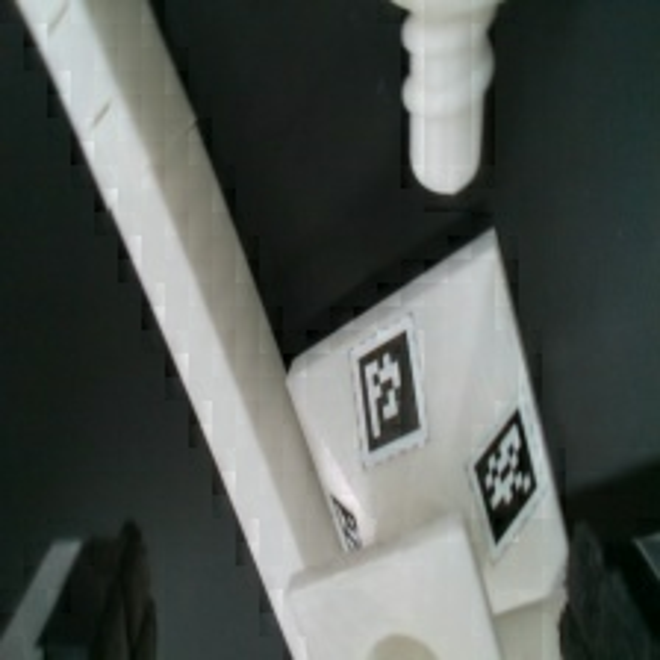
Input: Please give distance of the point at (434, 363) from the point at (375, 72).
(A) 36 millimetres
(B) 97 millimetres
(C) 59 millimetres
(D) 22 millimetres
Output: (C)
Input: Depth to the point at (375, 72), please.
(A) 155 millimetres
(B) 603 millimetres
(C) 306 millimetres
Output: (A)
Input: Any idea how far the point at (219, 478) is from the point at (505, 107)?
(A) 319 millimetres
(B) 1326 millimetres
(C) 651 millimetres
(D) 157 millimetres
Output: (D)
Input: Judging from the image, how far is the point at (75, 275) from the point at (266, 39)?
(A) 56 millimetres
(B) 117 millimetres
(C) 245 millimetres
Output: (B)
